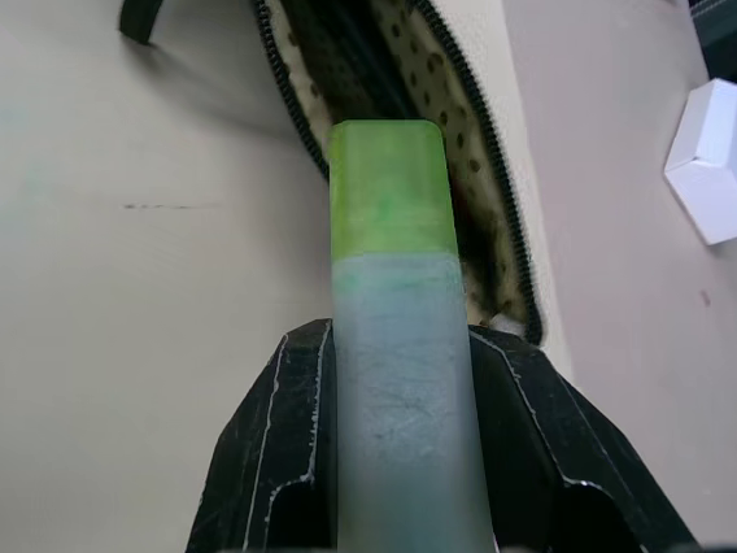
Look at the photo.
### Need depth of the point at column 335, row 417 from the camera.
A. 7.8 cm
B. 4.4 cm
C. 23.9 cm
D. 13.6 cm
A.

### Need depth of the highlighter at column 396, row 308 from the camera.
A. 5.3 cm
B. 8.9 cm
B.

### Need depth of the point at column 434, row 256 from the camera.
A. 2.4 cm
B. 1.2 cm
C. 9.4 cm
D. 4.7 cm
C.

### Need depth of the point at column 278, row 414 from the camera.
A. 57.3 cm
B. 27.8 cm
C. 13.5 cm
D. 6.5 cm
D.

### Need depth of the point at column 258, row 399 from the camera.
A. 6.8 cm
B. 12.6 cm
A.

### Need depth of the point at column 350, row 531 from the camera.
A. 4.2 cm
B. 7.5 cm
B.

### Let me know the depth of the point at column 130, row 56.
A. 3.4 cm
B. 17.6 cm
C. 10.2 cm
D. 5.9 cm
B.

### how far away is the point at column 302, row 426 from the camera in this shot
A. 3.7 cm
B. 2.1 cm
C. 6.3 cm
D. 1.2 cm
C.

